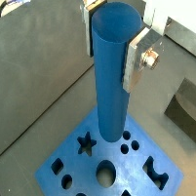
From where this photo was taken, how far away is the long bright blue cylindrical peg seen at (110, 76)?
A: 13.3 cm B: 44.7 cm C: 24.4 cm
A

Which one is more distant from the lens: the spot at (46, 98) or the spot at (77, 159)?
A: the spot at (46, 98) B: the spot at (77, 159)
A

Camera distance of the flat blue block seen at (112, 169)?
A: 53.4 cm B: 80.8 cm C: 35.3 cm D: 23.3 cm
C

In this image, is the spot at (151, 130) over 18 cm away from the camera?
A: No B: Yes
B

